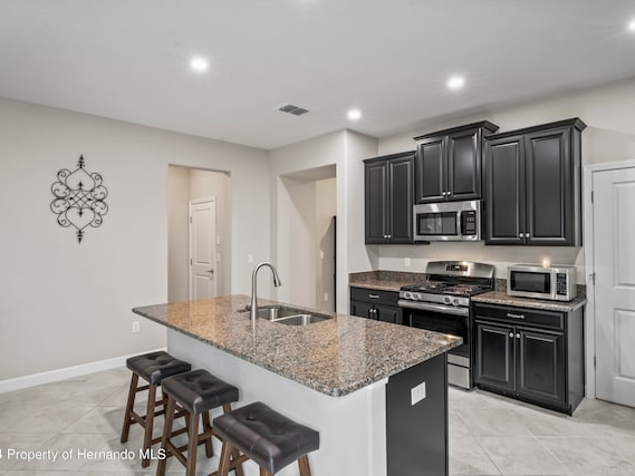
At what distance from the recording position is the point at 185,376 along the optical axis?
7.46 ft

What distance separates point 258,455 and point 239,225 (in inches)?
163

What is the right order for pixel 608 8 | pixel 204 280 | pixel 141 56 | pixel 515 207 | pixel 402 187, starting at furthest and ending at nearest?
pixel 204 280 > pixel 402 187 > pixel 515 207 > pixel 141 56 > pixel 608 8

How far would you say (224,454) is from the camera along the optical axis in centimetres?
173

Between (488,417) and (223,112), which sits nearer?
(488,417)

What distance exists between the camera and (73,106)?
3824 mm

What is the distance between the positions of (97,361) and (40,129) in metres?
2.50

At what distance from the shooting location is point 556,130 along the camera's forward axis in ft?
10.6

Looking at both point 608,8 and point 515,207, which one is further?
point 515,207

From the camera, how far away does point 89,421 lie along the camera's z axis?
2.95 metres

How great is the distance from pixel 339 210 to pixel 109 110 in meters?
2.76

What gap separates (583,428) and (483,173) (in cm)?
230

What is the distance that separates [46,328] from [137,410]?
154 cm

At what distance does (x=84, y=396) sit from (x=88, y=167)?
2.34m

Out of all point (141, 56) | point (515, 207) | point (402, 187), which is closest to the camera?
point (141, 56)

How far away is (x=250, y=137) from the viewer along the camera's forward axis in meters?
5.01

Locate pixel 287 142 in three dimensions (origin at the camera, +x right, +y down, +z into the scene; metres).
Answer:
(-0.42, -1.35, 5.24)

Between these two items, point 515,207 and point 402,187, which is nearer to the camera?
point 515,207

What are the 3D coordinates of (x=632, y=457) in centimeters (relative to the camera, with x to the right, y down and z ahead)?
(204, 142, 241)

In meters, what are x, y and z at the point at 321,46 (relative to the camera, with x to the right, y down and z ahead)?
(0.03, -1.37, 2.67)

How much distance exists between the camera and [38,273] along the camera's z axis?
377cm

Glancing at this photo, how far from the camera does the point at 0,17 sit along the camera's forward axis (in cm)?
232

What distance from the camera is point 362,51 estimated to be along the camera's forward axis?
2.75 m
